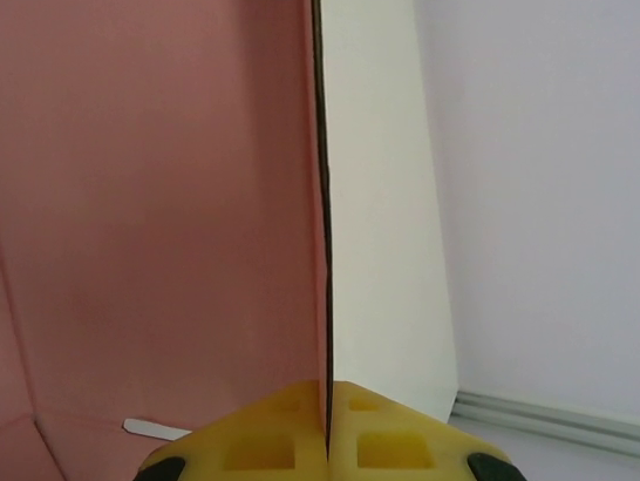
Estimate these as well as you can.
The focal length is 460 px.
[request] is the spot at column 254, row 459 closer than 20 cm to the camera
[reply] Yes.
